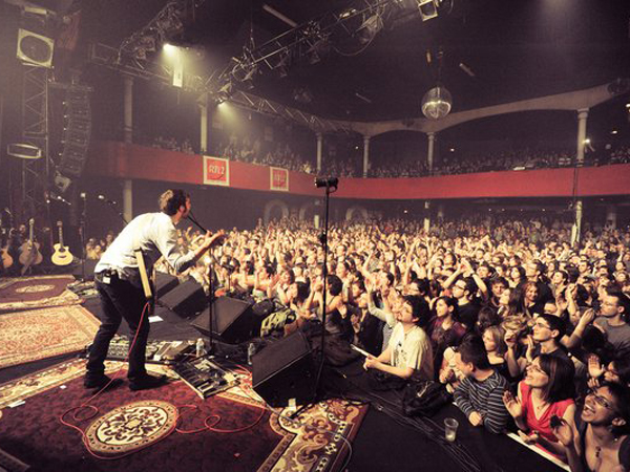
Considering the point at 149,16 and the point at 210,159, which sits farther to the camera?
the point at 210,159

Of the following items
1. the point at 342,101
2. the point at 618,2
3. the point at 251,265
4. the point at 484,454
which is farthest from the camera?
the point at 342,101

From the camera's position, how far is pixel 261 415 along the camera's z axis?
91.3 inches

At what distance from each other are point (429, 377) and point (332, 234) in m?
9.61

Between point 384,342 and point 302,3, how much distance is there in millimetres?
7976

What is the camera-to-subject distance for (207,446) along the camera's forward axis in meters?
2.01

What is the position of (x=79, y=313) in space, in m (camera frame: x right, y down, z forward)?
(-3.46, 1.13, 4.85)

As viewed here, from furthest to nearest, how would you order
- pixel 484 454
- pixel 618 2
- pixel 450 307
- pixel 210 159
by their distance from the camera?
pixel 210 159
pixel 618 2
pixel 450 307
pixel 484 454

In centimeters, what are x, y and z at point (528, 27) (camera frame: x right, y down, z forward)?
(570, -556, 882)

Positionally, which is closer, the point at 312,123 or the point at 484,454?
the point at 484,454

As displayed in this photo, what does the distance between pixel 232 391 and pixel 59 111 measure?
9.31 meters

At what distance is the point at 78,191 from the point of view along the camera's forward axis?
9133 mm

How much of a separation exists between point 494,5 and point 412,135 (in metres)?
11.9

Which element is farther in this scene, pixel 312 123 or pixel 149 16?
pixel 312 123

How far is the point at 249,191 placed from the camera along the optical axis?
15781 millimetres

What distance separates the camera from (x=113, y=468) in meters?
1.83

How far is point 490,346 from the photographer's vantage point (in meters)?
2.61

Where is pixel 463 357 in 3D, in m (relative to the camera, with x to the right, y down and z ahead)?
(0.99, 0.81, 2.21)

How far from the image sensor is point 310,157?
19125 millimetres

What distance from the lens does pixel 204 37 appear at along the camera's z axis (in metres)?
8.72

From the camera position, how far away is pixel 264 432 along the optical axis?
7.02 feet

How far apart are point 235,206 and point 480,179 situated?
11003 millimetres

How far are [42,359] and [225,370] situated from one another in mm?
1880
